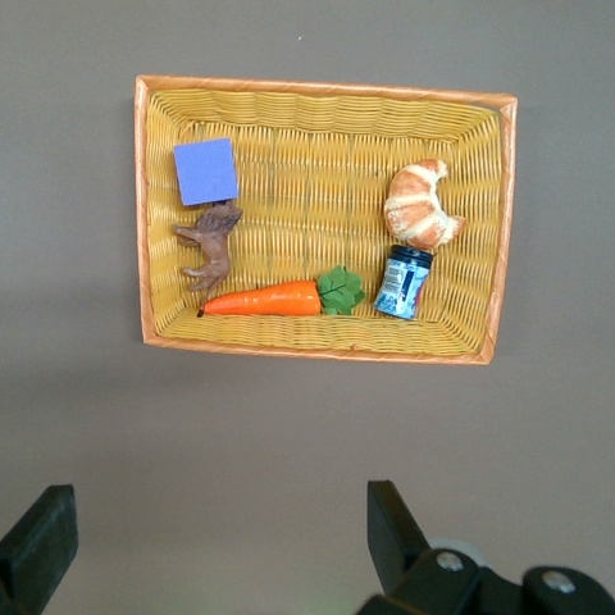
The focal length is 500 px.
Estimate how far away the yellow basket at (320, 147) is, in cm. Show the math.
Real size ≈ 39.3 cm
Edges: (138, 212), (509, 229)
Apparent size = √((509 - 138)² + (229 - 212)²) = 371 px
Depth = focal length × real size / apparent size = 500 × 39.3 / 371 = 53.0 cm
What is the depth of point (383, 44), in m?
0.55
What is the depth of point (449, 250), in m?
0.58
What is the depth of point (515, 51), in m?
0.55
